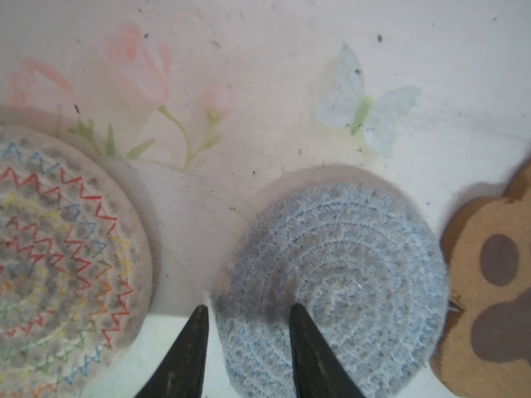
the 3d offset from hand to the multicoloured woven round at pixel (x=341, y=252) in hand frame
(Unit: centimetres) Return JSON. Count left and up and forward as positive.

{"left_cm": -4.1, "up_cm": 2.2, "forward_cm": 1.4}

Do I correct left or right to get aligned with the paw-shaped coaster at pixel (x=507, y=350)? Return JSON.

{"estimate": "right"}

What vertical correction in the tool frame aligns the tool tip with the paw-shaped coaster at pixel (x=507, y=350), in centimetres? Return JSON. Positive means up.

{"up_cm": -2.7}

